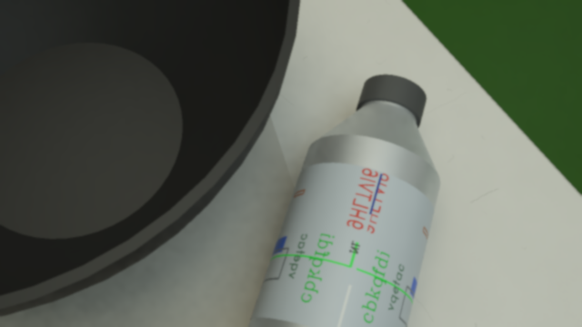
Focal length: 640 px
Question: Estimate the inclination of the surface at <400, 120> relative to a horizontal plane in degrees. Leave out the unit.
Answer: 37

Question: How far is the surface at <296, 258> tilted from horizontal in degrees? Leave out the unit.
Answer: 36

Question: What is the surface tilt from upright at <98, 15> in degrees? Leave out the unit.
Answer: 38

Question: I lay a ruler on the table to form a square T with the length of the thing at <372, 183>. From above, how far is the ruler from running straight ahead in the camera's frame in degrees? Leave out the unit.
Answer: 72

